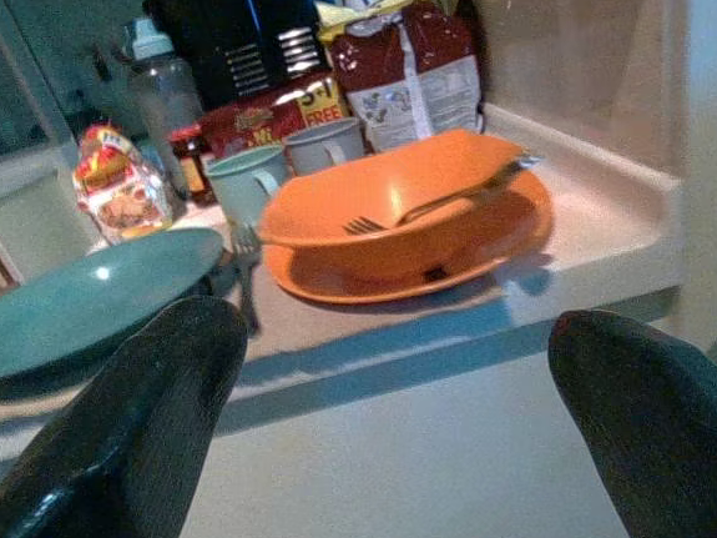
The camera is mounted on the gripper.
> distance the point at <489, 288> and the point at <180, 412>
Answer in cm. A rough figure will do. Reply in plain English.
Measured in 3D, the distance from the point at <489, 288> to the point at <180, 412> is 25cm.
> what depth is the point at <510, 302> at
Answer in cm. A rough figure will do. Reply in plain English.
The point at <510, 302> lies at roughly 30cm from the camera.
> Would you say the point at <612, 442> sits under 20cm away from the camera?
Yep
